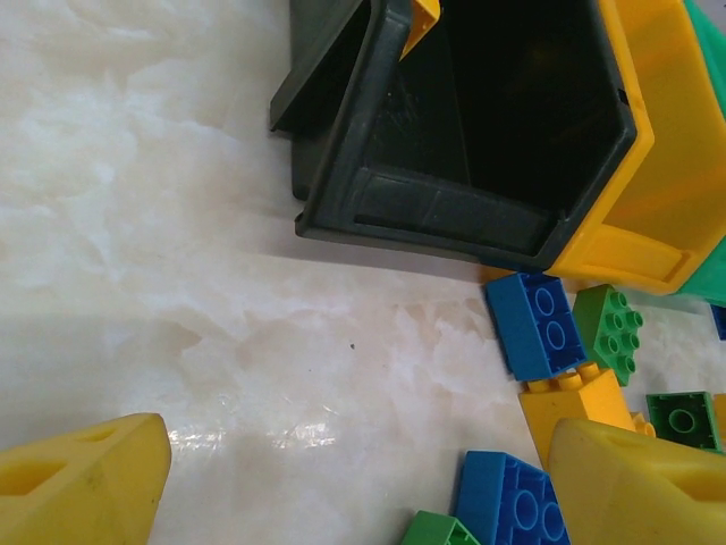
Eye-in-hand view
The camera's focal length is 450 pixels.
sensor-to-spot at pixel (x=179, y=345) distance ... 13.5 centimeters.
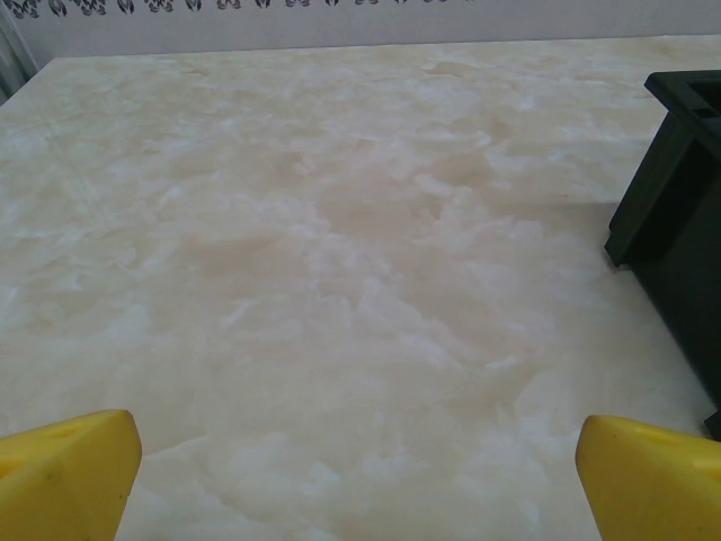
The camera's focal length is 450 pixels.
sensor-to-spot at pixel (x=221, y=383) distance ... 18.0 centimeters.
